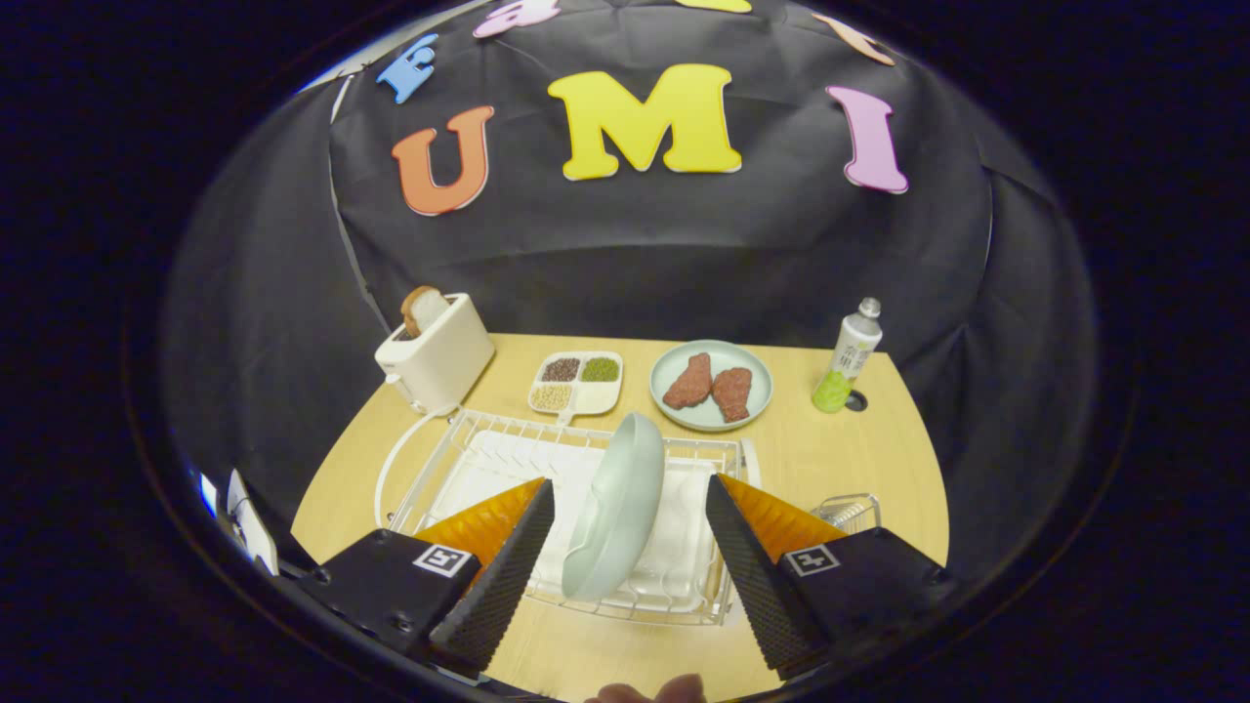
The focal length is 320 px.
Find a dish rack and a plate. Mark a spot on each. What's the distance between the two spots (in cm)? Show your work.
Dish rack: at (496, 450), depth ≈ 43.5 cm
Plate: at (700, 418), depth ≈ 47.2 cm
Gap across the image ≈ 32.0 cm
Depth gap = 47.2 − 43.5 = 3.7 cm
Total distance = √(gap across the image² + depth gap²) = √(32.0² + 3.7²) = 32.2 cm
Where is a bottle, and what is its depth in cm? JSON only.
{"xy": [861, 330], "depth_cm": 35.0}
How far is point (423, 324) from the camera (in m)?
0.459
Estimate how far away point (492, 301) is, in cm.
75.1
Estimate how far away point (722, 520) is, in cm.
11.1
